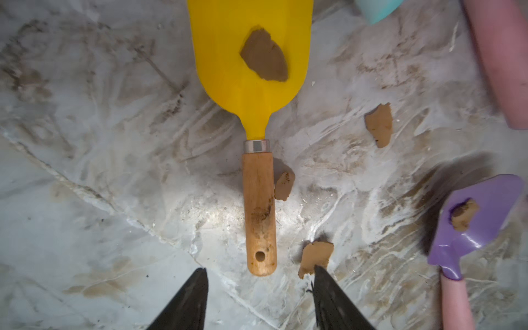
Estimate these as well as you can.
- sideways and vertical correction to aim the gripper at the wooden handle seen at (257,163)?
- left 0.2 centimeters and up 3.9 centimeters
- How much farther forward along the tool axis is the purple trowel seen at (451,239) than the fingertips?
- 5.9 centimeters
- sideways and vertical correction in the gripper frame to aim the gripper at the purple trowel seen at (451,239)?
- right 17.0 centimeters and down 3.6 centimeters
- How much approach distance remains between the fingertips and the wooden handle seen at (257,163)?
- 4.7 centimeters
